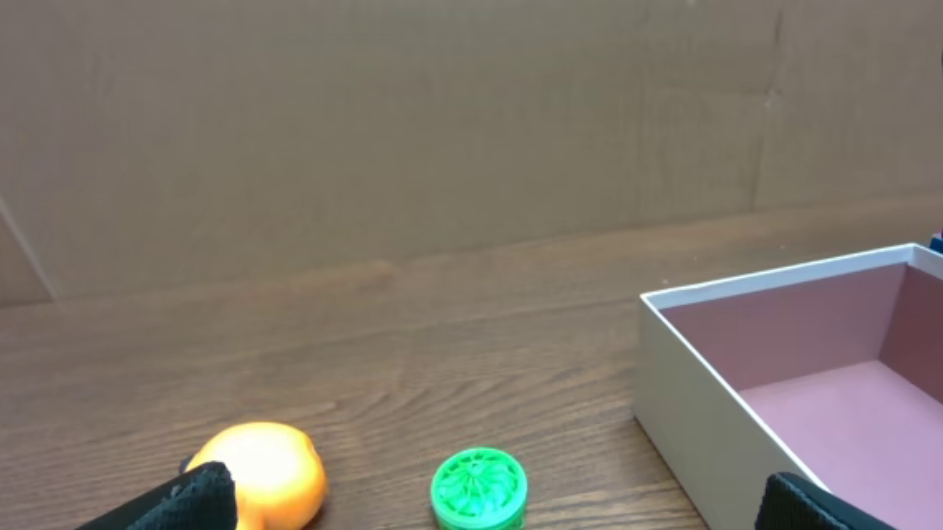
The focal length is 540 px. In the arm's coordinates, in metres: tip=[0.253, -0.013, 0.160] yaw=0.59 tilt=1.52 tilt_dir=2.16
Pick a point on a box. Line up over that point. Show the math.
Box: pixel (832, 371)
Where the gripper would land: below the image
Gap right in the image ≈ 0.220 m
Gap up in the image ≈ 0.235 m
Image right, in the arm's axes = (cos(yaw), sin(yaw)) = (cos(0.59), sin(0.59)) = (0.831, 0.556)
Image up, in the arm's axes = (-sin(yaw), cos(yaw)) = (-0.556, 0.831)
Move = gap right × image right + gap up × image up = 0.220 × (0.831, 0.556) + 0.235 × (-0.556, 0.831) = (0.052, 0.318) m
Goal = tip + move = (0.253, -0.013) + (0.052, 0.318) = (0.305, 0.305) m
Distance to move = √(0.052² + 0.318²) = 0.322 m
Already lined up (within 0.02 m)? 0.322 ≥ 0.02, so no
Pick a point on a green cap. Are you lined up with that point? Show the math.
Green cap: pixel (478, 481)
Where the gripper would land: below the image
Gap right in the image ≈ -0.022 m
Gap up in the image ≈ 0.136 m
Image right, in the arm's axes = (cos(yaw), sin(yaw)) = (cos(0.59), sin(0.59)) = (0.831, 0.556)
Image up, in the arm's axes = (-sin(yaw), cos(yaw)) = (-0.556, 0.831)
Move = gap right × image right + gap up × image up = -0.022 × (0.831, 0.556) + 0.136 × (-0.556, 0.831) = (-0.094, 0.101) m
Goal = tip + move = (0.253, -0.013) + (-0.094, 0.101) = (0.159, 0.088) m
Distance to move = √((-0.094)² + 0.101²) = 0.138 m
Lined up (within 0.02 m)? 0.138 ≥ 0.02, so no
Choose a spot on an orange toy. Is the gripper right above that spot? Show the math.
Orange toy: pixel (264, 449)
Where the gripper would land: below the image
Gap right in the image ≈ -0.128 m
Gap up in the image ≈ 0.134 m
Image right, in the arm's axes = (cos(yaw), sin(yaw)) = (cos(0.59), sin(0.59)) = (0.831, 0.556)
Image up, in the arm's axes = (-sin(yaw), cos(yaw)) = (-0.556, 0.831)
Move = gap right × image right + gap up × image up = -0.128 × (0.831, 0.556) + 0.134 × (-0.556, 0.831) = (-0.181, 0.040) m
Goal = tip + move = (0.253, -0.013) + (-0.181, 0.040) = (0.072, 0.027) m
Distance to move = √((-0.181)² + 0.040²) = 0.185 m
Lined up (within 0.02 m)? 0.185 ≥ 0.02, so no
